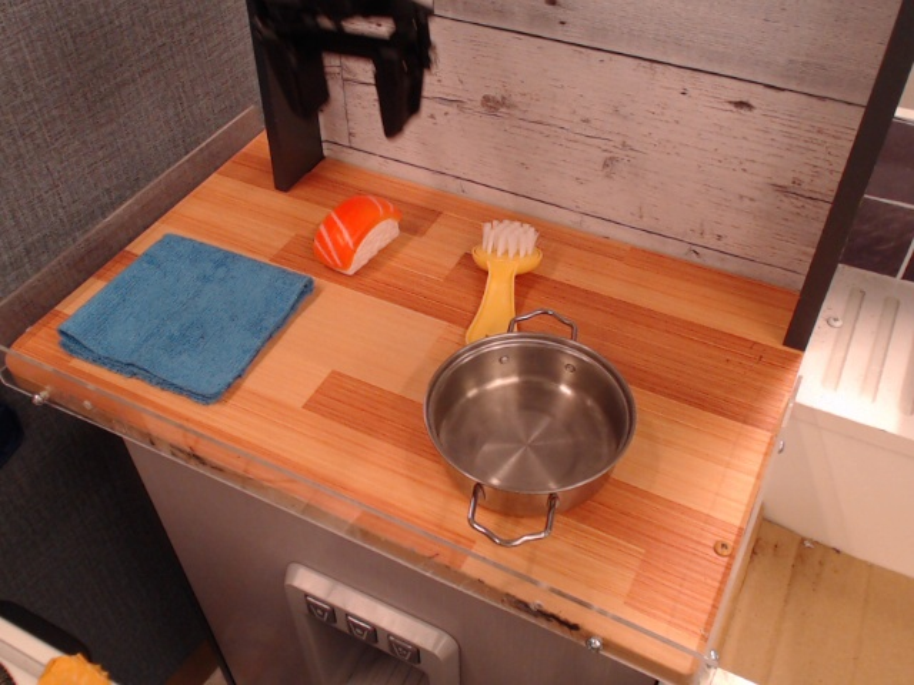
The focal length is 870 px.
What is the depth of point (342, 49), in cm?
43.9
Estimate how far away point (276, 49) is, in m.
0.45
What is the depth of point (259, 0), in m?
0.44
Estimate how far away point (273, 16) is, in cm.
44.3
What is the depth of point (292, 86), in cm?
46.0
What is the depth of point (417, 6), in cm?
41.4
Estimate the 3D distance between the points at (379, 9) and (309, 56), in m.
0.07
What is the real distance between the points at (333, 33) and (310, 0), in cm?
2.5
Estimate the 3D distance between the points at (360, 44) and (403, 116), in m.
0.04
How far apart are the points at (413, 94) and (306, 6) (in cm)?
7.0
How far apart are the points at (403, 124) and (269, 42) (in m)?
0.08
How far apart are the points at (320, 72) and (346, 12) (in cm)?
6.8
